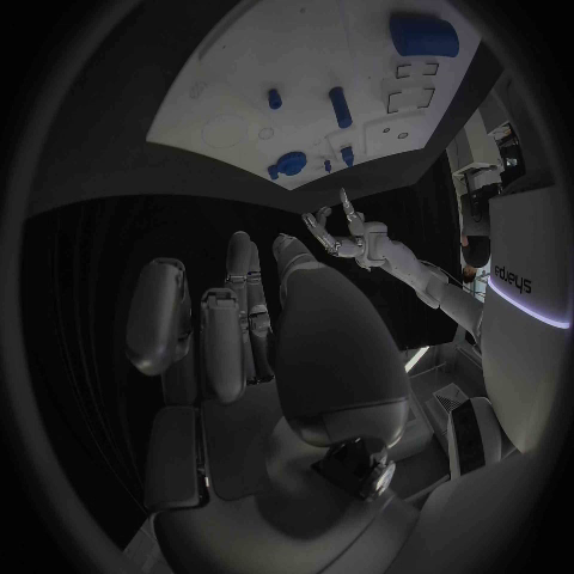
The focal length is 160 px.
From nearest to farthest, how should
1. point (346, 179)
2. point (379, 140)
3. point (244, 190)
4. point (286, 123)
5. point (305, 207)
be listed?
point (286, 123) < point (379, 140) < point (244, 190) < point (346, 179) < point (305, 207)

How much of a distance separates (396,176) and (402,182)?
0.114 m

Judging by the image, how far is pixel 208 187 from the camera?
299 mm

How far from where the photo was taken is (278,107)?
0.403ft

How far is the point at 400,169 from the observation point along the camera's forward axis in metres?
0.390

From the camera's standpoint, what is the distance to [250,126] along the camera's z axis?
0.172 m

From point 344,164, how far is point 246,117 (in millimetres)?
282

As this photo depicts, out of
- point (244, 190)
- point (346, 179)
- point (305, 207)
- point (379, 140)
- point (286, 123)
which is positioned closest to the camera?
point (286, 123)

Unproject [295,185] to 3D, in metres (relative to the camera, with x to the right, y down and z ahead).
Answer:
(0.037, -0.229, 0.423)

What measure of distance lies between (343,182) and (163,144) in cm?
50.9

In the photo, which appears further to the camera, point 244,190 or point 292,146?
point 244,190

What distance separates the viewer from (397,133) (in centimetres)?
20.2

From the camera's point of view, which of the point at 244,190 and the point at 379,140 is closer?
the point at 379,140

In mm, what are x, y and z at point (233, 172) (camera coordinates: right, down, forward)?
(-100, -184, 285)

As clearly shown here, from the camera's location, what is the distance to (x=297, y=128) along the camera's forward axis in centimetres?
19.3

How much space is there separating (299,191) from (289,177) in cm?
13.4

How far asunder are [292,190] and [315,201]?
0.673ft

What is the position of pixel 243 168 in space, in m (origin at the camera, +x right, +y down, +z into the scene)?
(-0.075, -0.180, 0.268)

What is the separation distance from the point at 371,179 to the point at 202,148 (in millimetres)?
545

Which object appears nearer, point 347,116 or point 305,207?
point 347,116

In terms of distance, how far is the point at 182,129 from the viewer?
0.134 metres

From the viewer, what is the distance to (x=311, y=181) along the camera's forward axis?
41.7 centimetres

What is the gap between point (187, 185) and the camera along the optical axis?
0.259 metres
